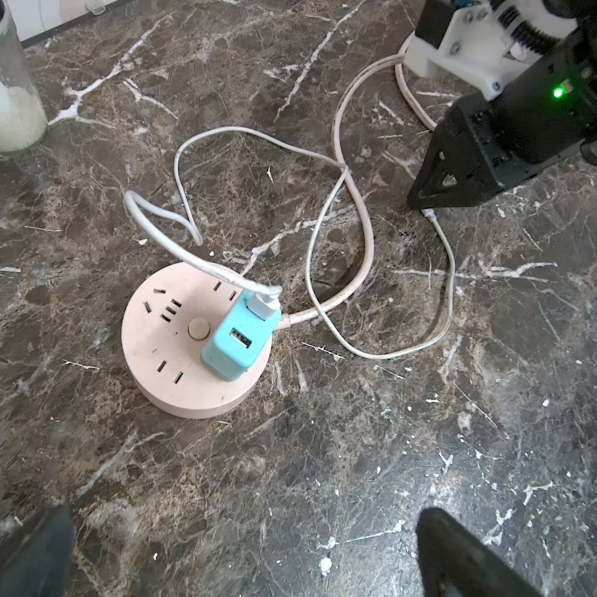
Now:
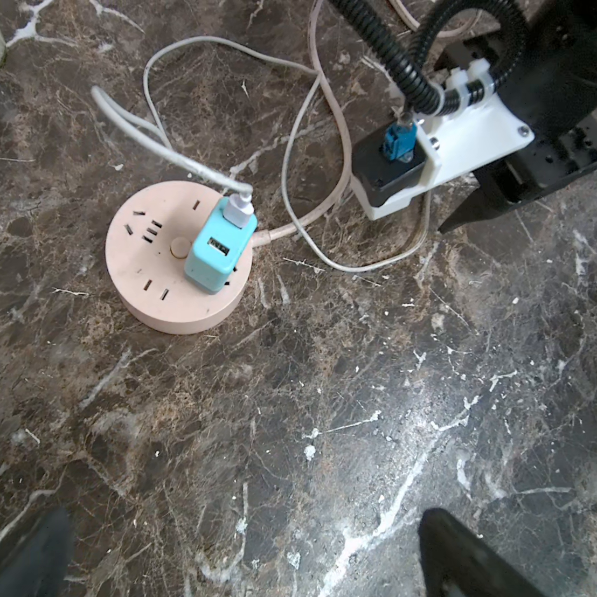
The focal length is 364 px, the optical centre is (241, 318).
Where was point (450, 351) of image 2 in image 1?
[478, 455]
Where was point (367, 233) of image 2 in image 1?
[388, 322]
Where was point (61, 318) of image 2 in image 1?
[68, 392]
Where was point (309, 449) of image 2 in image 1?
[325, 562]
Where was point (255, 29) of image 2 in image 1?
[281, 121]
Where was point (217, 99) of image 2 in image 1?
[243, 183]
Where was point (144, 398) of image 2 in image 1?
[146, 489]
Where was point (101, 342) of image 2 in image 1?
[106, 422]
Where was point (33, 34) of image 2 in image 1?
[74, 115]
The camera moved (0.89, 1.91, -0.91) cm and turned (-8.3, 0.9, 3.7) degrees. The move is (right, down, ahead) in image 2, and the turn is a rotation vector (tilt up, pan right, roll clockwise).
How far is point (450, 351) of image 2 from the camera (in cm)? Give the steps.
In image 1: (478, 455)
Lens distortion: small, but non-square pixels can throw off triangulation
Estimated depth ≈ 29.0 cm
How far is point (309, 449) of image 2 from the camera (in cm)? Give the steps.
In image 1: (325, 562)
Lens distortion: small, but non-square pixels can throw off triangulation
Estimated depth ≈ 25.5 cm
